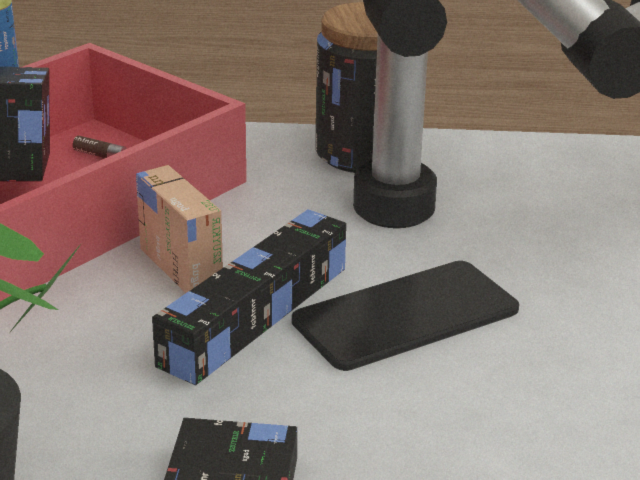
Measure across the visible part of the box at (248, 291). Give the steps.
Physical size ~ 5.5 cm
Edge pixels: (228, 264), (273, 324)
Size in the image = sqrt((273 - 228)**2 + (324 - 264)**2) = 75 px
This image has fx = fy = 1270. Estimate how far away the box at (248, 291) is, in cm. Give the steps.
Depth = focal length * physical size / size in the image = 1270 * 5.5 / 75 = 93.1 cm
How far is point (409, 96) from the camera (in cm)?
100.1
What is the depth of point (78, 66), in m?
1.175
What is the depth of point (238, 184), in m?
1.107
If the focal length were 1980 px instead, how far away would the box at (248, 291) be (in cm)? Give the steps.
Depth = focal length * physical size / size in the image = 1980 * 5.5 / 75 = 145.2 cm
